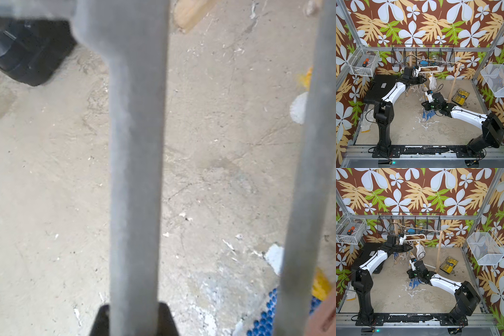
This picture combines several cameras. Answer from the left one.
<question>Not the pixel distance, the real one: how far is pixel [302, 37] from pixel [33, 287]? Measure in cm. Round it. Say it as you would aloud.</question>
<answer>thirty-two centimetres</answer>
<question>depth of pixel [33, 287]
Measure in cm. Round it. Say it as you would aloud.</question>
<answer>thirty centimetres</answer>
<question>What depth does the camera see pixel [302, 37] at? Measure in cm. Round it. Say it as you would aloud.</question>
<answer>twenty-seven centimetres</answer>
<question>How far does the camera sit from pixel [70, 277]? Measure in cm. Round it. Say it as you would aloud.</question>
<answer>twenty-nine centimetres</answer>
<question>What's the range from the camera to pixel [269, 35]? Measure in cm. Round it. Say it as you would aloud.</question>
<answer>twenty-eight centimetres</answer>
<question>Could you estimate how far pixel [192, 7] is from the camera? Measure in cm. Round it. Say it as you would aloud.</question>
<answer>thirty-one centimetres</answer>
